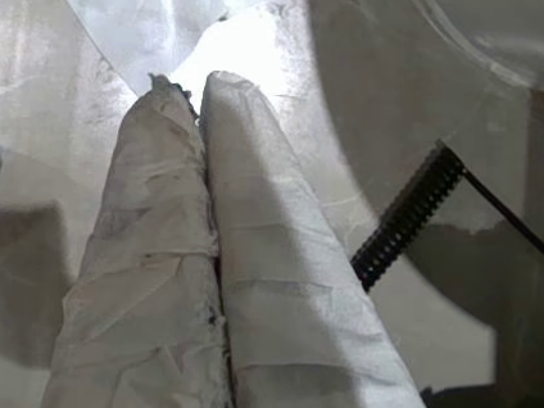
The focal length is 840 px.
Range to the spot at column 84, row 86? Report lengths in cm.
About 59 cm
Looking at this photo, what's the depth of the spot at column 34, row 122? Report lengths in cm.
About 59 cm
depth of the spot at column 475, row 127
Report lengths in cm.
About 65 cm
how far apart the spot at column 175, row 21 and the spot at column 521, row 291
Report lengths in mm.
About 320 mm
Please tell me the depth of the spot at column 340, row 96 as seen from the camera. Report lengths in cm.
About 63 cm
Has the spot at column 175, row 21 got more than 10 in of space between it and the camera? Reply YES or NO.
YES
